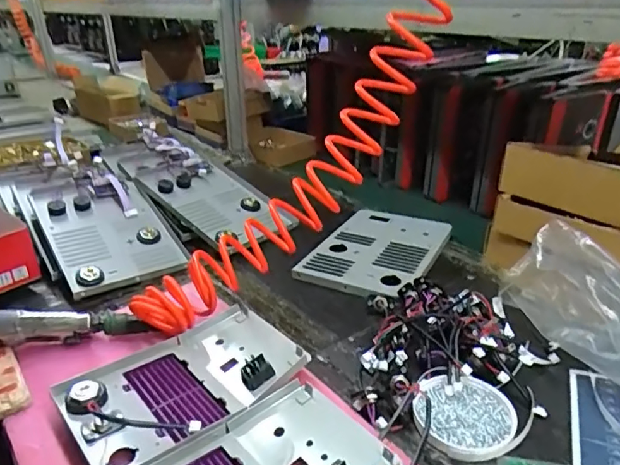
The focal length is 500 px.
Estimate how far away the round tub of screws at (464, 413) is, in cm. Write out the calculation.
Opposite edges: (413, 416), (517, 416)
Real size ≈ 10.3 cm
Size in the image = 517 − 413 = 104 px
Depth = focal length × real size / size in the image = 500 × 10.3 / 104 = 49.5 cm
